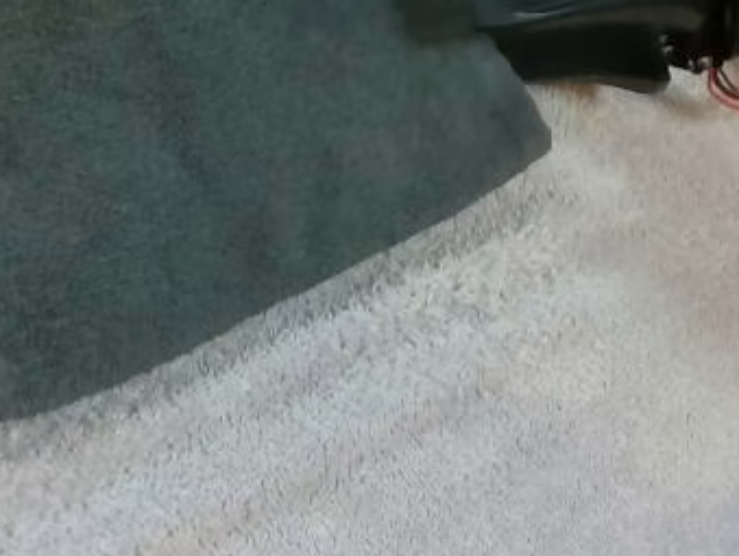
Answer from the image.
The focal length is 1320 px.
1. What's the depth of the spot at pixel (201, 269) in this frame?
approximately 0.385m
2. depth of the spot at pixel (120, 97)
approximately 0.383m
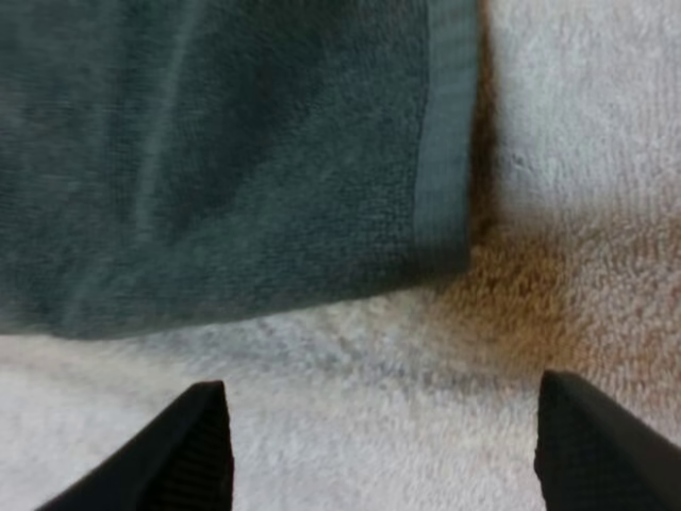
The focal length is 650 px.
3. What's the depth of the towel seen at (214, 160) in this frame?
approximately 0.210m
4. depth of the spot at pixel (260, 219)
approximately 0.205m
